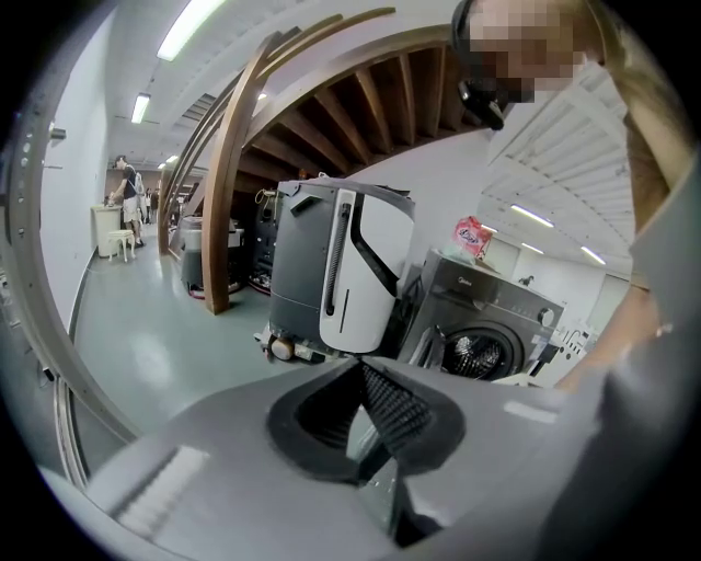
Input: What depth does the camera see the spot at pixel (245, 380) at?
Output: The depth at the spot at pixel (245, 380) is 71.4 cm.
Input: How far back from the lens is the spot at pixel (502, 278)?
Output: From the lens, the spot at pixel (502, 278) is about 44.2 cm away.
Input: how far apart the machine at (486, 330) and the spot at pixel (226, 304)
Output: A string stretched from the machine at (486, 330) to the spot at pixel (226, 304) would measure 168.1 cm.
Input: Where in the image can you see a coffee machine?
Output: No coffee machine in view, so I can't say.
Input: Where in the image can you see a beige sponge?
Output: I don't see a beige sponge.
